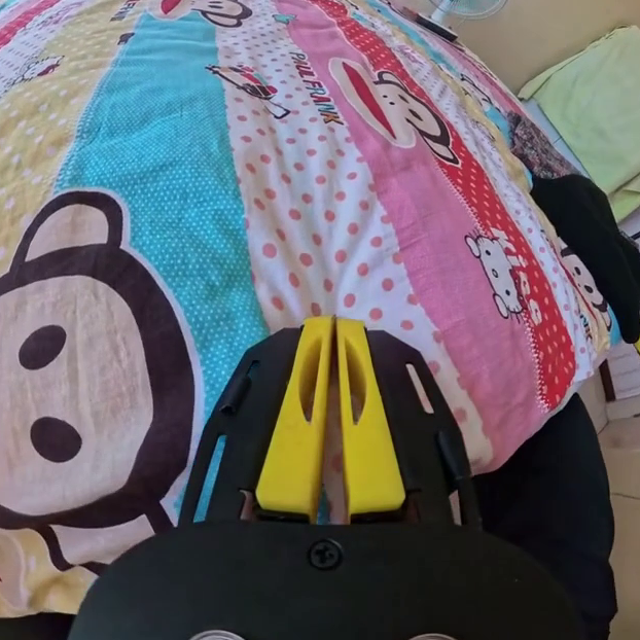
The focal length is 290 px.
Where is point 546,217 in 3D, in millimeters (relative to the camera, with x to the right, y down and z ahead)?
(398, -186, 396)

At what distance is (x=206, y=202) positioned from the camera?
0.152 metres

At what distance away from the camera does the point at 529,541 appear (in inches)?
8.59

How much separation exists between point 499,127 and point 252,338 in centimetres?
69.5

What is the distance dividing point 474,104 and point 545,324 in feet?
1.783

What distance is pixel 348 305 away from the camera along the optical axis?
0.166m

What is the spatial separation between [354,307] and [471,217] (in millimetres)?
181

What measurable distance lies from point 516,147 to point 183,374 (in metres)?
0.657

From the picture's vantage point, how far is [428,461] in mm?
66

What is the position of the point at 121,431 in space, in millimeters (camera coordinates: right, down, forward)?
(-77, 42, 93)

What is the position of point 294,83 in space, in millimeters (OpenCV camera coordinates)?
(-32, -255, 254)

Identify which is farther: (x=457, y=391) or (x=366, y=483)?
(x=457, y=391)

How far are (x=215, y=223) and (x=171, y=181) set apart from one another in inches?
1.65

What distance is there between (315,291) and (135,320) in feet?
0.303

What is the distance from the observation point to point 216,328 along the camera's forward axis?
4.88 inches

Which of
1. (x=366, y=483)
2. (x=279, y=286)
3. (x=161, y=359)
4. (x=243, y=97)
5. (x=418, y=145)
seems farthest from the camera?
(x=418, y=145)

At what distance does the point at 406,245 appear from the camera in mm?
198

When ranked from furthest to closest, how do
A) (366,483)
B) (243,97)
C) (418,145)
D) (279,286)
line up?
1. (418,145)
2. (243,97)
3. (279,286)
4. (366,483)

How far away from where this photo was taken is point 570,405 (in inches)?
11.18

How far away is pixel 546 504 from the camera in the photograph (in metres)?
0.230

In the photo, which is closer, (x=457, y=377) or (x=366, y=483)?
(x=366, y=483)

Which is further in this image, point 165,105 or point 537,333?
point 537,333

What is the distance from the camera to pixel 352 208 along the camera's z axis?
0.645 ft
